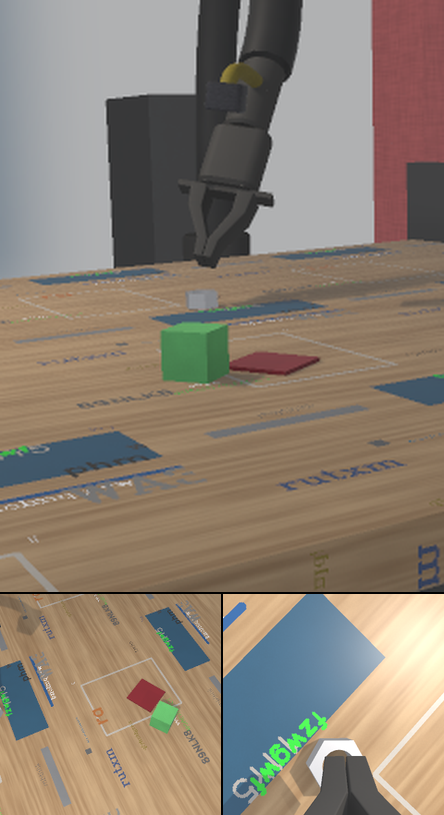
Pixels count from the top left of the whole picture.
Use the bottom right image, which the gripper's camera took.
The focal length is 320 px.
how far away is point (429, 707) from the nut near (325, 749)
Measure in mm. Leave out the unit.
66

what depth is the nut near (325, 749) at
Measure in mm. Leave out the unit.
154

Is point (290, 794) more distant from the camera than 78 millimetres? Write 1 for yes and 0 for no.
1

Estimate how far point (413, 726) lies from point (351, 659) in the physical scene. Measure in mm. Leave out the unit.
50

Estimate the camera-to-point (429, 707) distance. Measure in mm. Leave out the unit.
181

